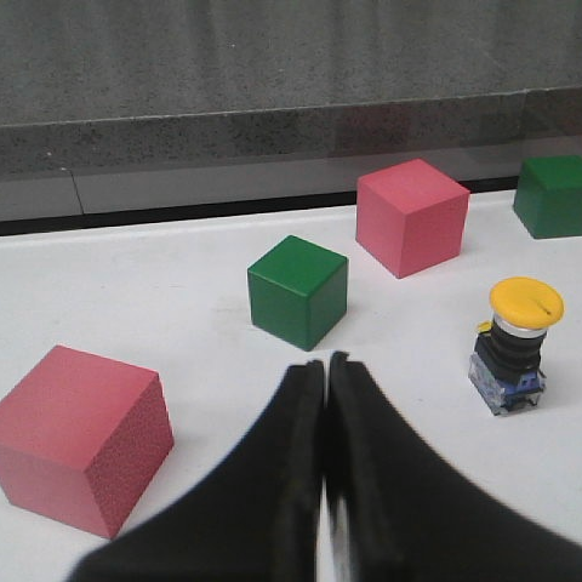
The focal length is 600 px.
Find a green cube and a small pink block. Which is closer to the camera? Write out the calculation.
Green cube: at (297, 284), depth ~ 37.1 cm
Small pink block: at (76, 439), depth ~ 27.0 cm
Depths: 27.0 < 37.1
Answer: small pink block
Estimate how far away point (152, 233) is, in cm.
49.7
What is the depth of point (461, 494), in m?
0.068
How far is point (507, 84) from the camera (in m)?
0.502
